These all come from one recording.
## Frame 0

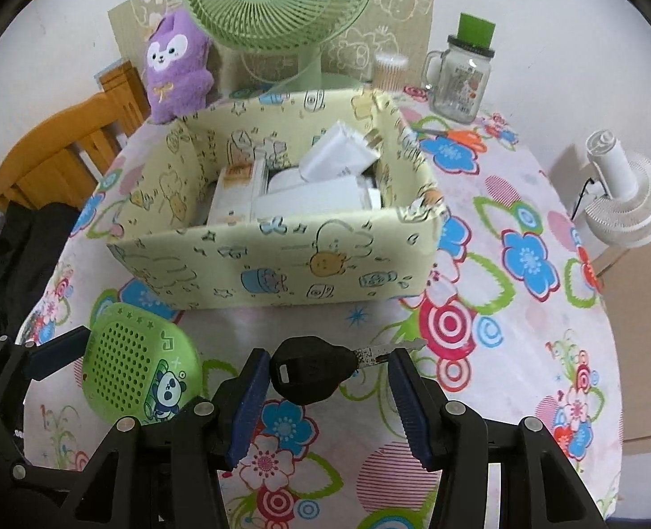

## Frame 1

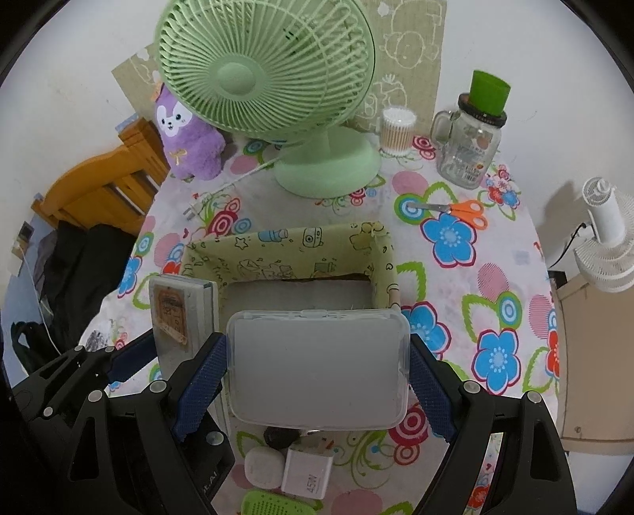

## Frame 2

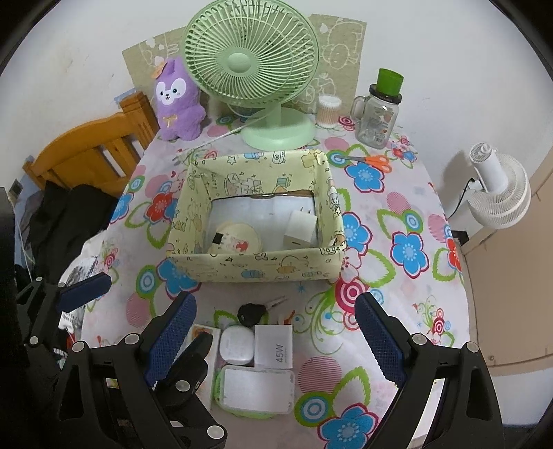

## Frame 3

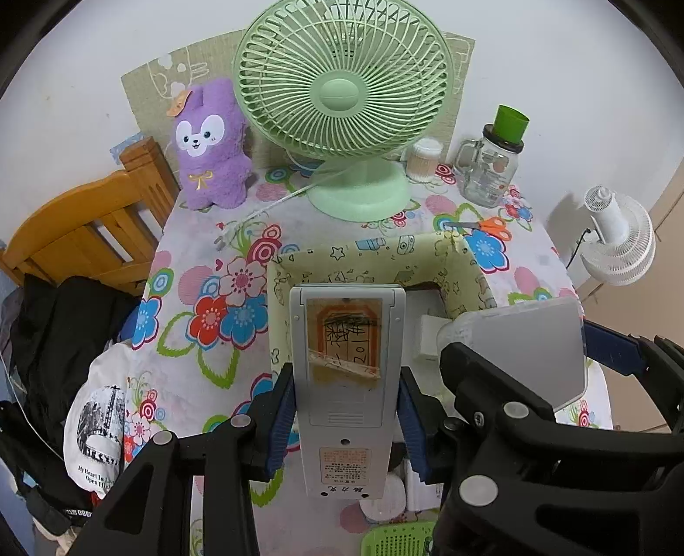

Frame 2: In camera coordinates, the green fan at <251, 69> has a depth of 24 centimetres.
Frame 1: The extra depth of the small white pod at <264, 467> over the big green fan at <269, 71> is 5 centimetres.
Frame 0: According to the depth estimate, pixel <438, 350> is 19 centimetres from the camera.
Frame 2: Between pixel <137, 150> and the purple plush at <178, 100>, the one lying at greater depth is pixel <137, 150>.
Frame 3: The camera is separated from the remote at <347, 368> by 10 centimetres.
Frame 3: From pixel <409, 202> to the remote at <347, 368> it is 39 centimetres.
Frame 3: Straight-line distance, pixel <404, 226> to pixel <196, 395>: 37 centimetres.
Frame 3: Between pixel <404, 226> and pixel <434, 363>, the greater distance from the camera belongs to pixel <404, 226>.
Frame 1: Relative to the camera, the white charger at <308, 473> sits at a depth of 18 centimetres.
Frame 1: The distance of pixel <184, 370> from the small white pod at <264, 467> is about 21 centimetres.
